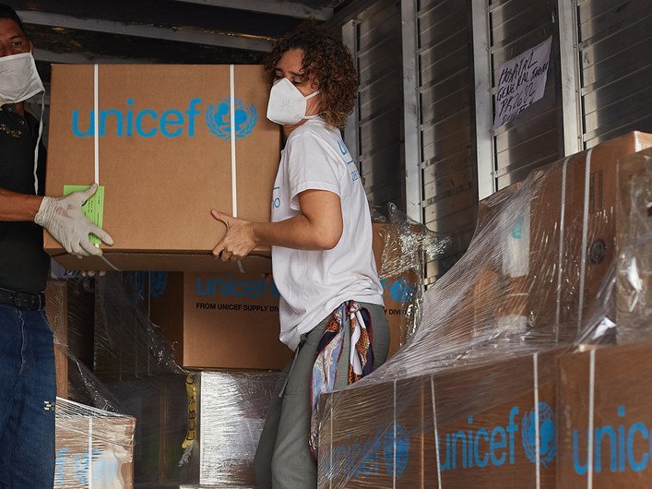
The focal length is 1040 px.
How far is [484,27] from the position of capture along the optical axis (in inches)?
159

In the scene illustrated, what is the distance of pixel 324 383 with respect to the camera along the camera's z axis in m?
2.72

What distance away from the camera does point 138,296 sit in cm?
426

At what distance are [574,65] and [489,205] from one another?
116 cm

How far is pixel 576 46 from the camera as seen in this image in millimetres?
3519

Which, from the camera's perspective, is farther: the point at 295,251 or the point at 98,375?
the point at 98,375

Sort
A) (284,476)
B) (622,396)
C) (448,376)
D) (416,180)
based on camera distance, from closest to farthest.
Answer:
(622,396), (448,376), (284,476), (416,180)

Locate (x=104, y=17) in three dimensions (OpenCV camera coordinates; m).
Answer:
(-1.05, -1.08, 4.90)

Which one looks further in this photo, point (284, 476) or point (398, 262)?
point (398, 262)

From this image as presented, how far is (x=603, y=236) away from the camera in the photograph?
203cm

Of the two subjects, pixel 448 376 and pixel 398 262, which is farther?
pixel 398 262

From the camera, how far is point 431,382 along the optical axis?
2.21 m

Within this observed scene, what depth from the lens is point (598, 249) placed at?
2.05m

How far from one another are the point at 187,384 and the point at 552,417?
2.24m

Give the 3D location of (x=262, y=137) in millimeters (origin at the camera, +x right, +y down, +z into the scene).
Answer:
(-188, -314, 3051)

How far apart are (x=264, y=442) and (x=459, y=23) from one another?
210 cm

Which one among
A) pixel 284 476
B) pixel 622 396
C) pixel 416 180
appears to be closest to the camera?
pixel 622 396

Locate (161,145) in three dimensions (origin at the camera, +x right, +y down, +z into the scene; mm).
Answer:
(-487, -294, 3054)

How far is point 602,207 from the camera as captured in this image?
2056mm

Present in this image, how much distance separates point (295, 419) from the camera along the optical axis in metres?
2.73

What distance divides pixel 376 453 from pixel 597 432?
2.71 ft

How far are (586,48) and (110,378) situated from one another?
232 centimetres

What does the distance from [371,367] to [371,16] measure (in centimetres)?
253
